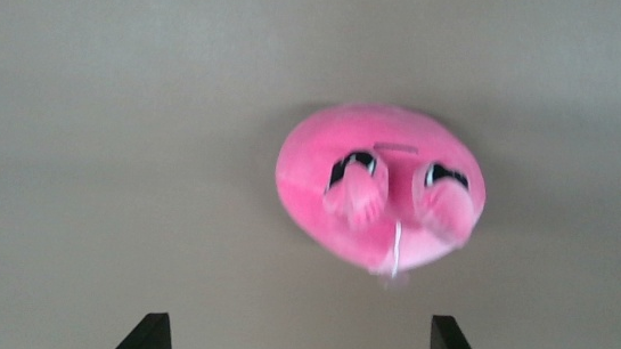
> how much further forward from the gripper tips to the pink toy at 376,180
about 5.3 inches
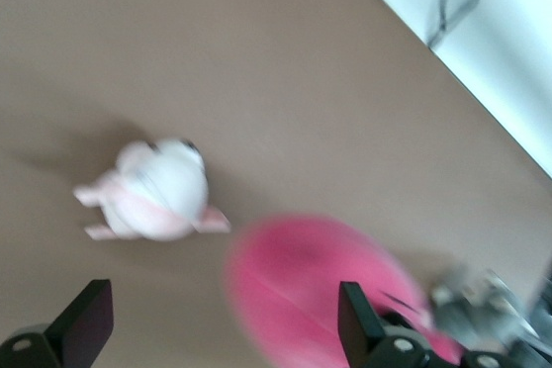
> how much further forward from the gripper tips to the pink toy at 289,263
about 1.7 inches
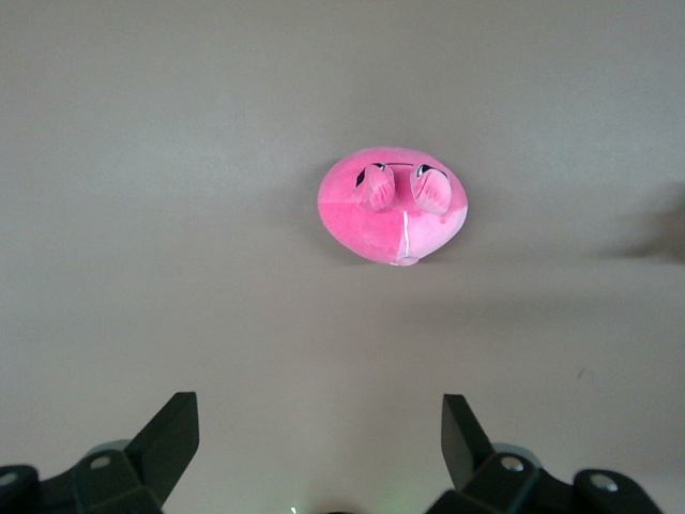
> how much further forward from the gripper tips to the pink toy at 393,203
about 12.4 inches
